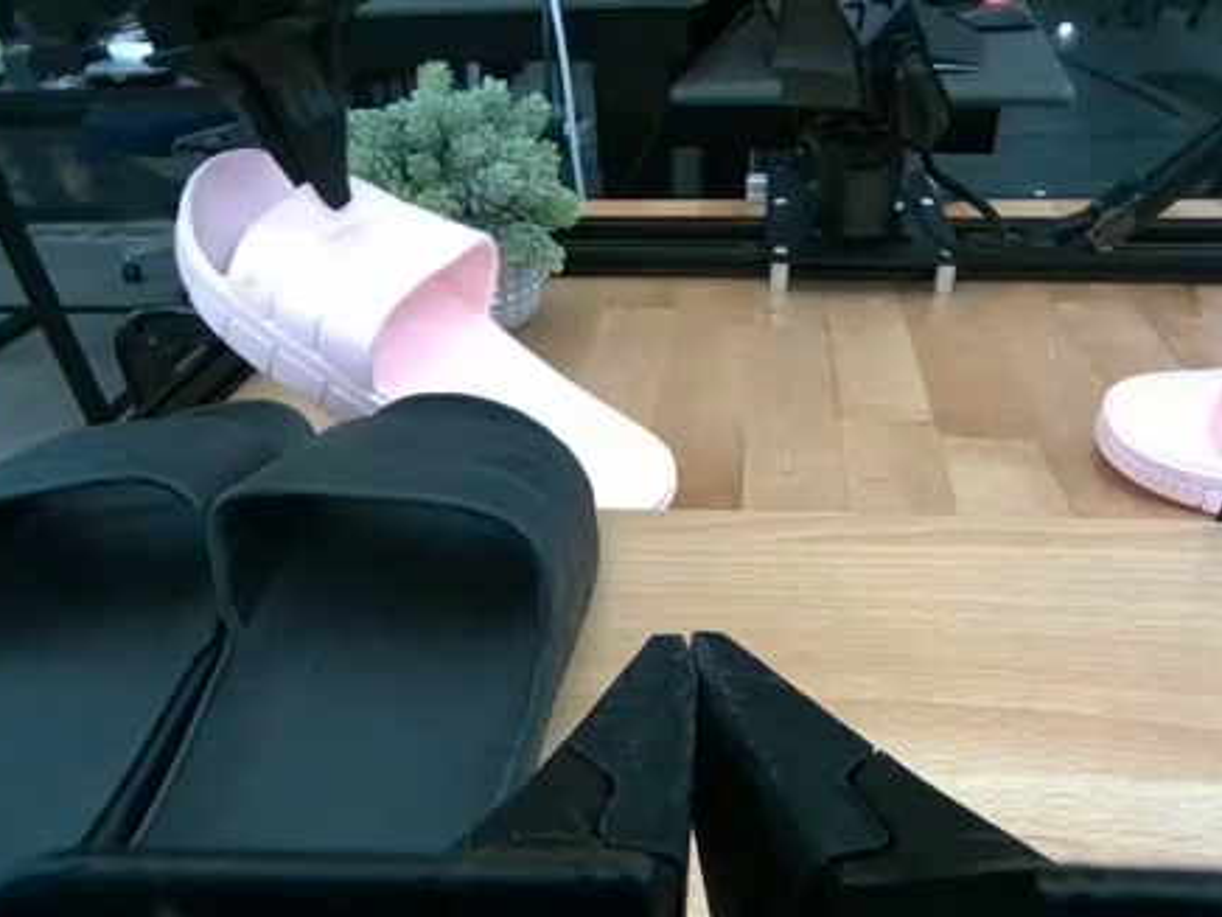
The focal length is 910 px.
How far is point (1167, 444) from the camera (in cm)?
39.2
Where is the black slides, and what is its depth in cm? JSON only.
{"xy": [262, 646], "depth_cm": 23.4}
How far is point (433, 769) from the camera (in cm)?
20.4
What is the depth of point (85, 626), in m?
0.244
